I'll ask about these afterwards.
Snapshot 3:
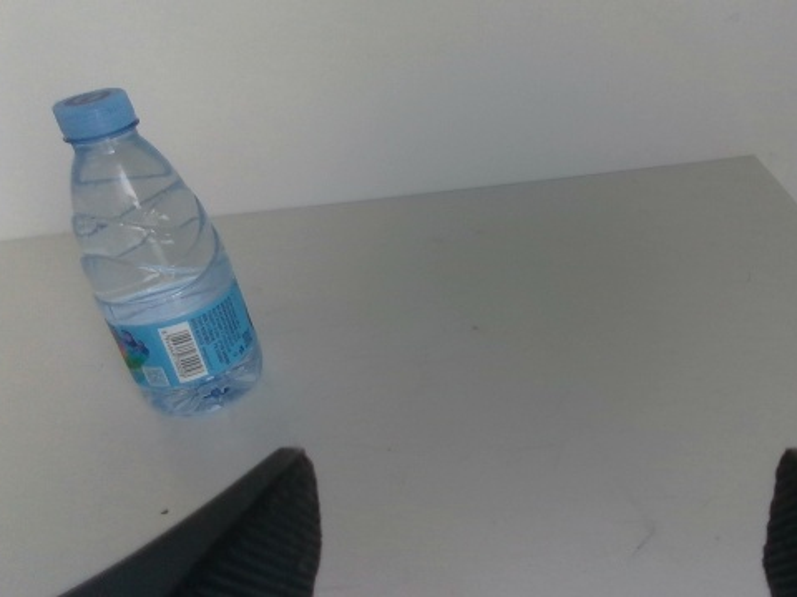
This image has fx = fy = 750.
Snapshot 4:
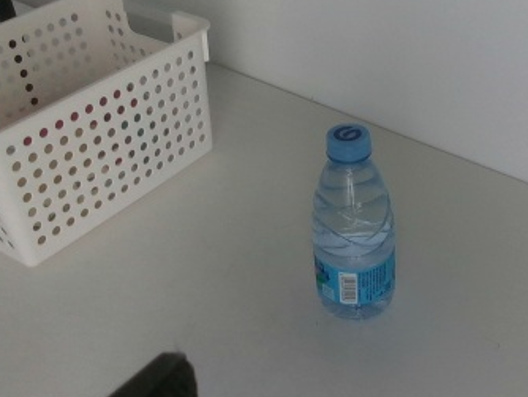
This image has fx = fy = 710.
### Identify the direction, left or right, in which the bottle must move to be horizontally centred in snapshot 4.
left

